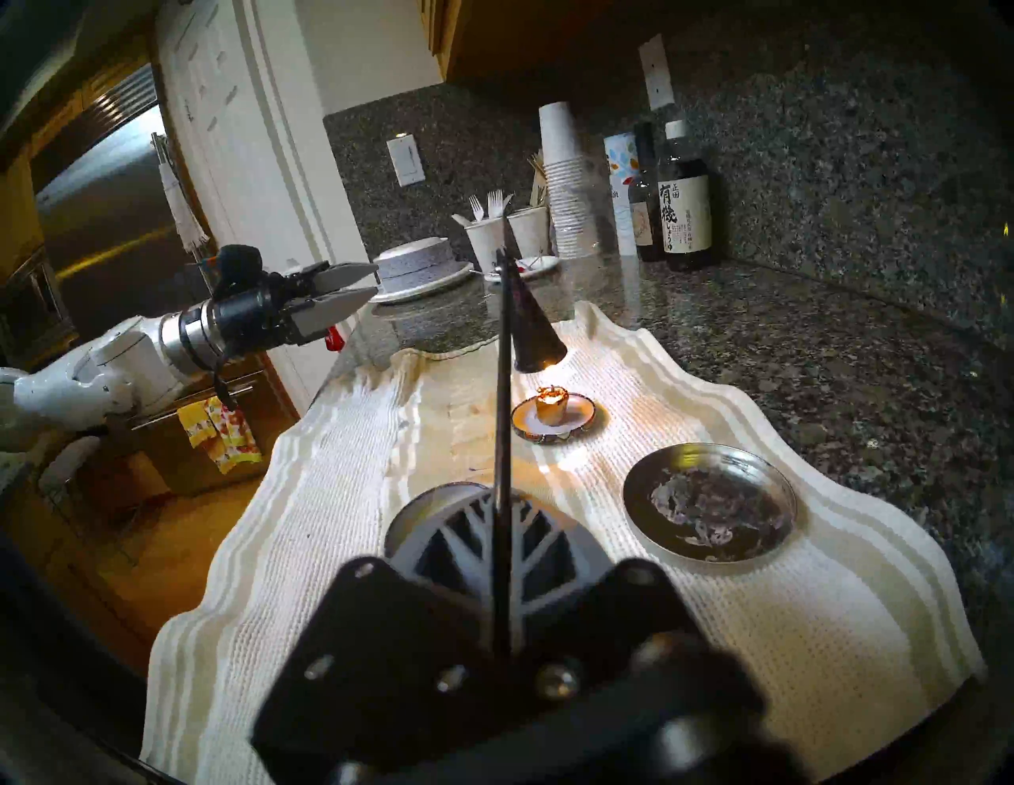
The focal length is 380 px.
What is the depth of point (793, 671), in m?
0.108
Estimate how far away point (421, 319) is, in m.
0.662
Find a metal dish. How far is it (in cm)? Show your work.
Position in the image: (702, 503)
Edges: (624, 501), (796, 505)
Size in the image = √((796 - 624)² + (505 - 501)²) = 172 px
Actual size ≈ 8.3 cm
Depth = focal length × actual size / size in the image = 380 × 8.3 / 172 = 18.3 cm
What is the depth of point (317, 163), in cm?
95.0
